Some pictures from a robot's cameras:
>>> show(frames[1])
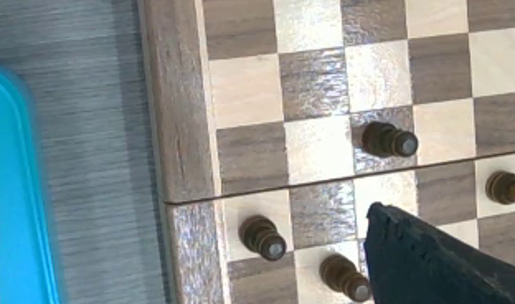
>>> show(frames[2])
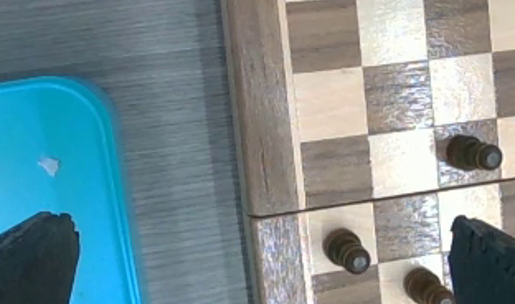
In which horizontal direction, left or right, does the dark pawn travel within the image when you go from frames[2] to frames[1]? Left.
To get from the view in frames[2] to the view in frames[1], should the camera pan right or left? Right.
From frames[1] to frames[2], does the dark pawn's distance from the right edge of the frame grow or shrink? Shrink.
